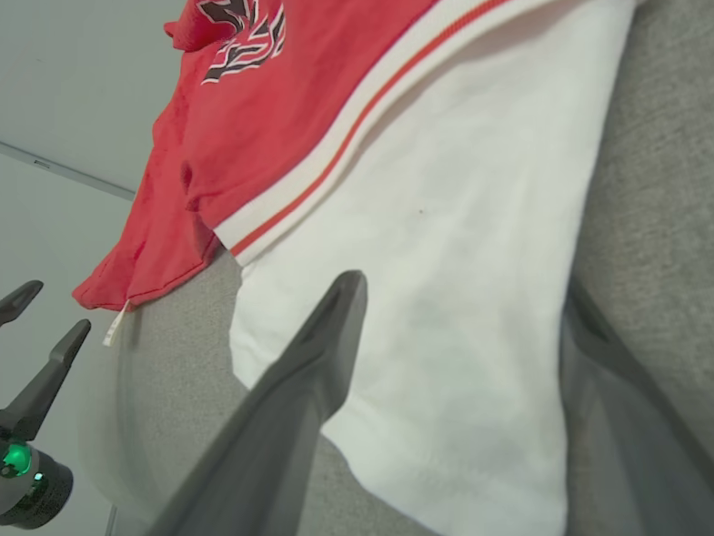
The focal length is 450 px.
[request] I need the actual distance from the spot at column 224, row 392 to the spot at column 592, row 228, not the on-screen one. Answer in a sentence.
[reply] The distance from the spot at column 224, row 392 to the spot at column 592, row 228 is 7 inches.
[request] I want to know how far the spot at column 160, row 472 is from the camera. Answer in a sentence.
[reply] The distance between the camera and the spot at column 160, row 472 comes out to 11 inches.
[request] Next, the distance between the spot at column 25, row 259 and the spot at column 5, row 10. Answer in a sentence.
[reply] The estimated distance from the spot at column 5, row 10 to the spot at column 25, row 259 is 22 inches.
[request] Given the spot at column 25, row 259 and the spot at column 143, row 321, return the one closer to the camera. Answer in a sentence.
[reply] Between the spot at column 25, row 259 and the spot at column 143, row 321, the one closer to the camera is the spot at column 143, row 321.
[request] Give the depth of the spot at column 592, row 228 relative to the camera. Answer in a sentence.
[reply] The range from the camera to the spot at column 592, row 228 is 3 inches.
